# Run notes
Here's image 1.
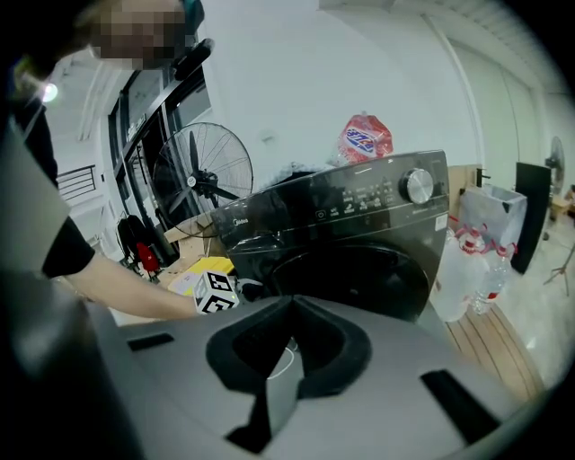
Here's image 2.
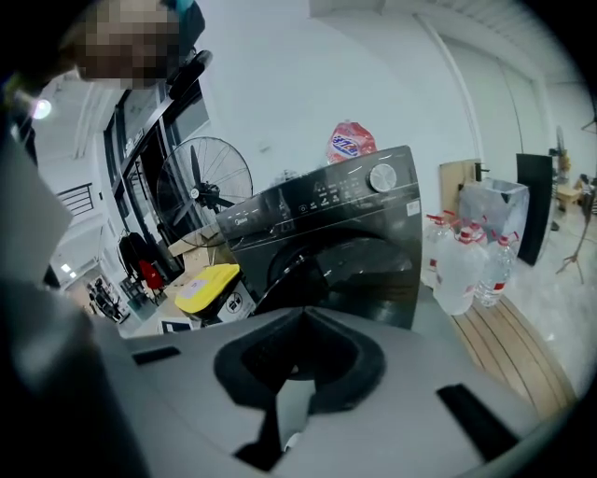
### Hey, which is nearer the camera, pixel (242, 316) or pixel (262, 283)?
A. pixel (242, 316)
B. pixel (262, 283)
B

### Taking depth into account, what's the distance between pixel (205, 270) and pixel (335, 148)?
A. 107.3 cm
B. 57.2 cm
A

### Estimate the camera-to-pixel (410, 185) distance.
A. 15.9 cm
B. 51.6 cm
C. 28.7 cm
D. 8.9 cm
C

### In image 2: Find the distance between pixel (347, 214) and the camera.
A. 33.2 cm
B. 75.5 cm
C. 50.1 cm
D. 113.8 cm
A

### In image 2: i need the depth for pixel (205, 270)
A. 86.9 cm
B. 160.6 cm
A

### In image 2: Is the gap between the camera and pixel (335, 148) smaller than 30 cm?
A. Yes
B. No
B

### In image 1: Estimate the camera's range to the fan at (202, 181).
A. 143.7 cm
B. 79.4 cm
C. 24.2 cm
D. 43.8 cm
B

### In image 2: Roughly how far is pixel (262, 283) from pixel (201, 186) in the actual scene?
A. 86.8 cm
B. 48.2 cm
A

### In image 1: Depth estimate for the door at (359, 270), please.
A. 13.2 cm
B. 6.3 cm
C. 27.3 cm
C

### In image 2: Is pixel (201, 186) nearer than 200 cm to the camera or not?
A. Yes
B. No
A

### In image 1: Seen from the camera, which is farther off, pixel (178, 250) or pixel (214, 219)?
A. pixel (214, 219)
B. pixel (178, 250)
B

